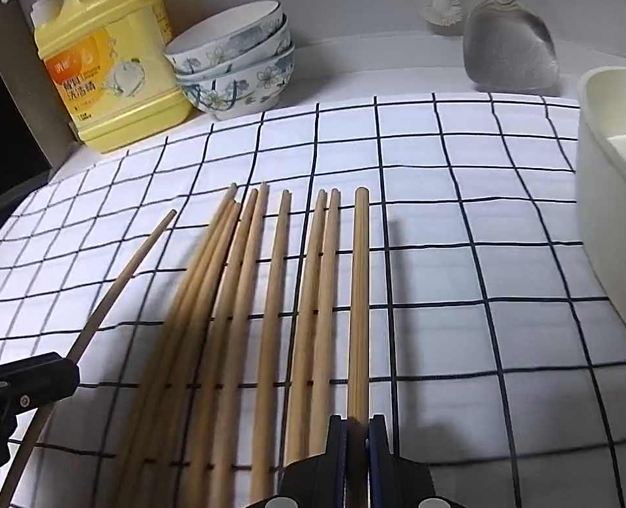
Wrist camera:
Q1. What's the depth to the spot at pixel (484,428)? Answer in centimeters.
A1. 13.8 cm

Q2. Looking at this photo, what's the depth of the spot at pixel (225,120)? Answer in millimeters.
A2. 344 mm

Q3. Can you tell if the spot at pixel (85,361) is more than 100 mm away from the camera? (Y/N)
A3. Y

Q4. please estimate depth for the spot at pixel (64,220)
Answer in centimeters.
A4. 32.5 cm

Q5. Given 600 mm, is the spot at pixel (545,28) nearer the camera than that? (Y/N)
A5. Y

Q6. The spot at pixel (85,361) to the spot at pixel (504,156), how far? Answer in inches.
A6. 12.1 in

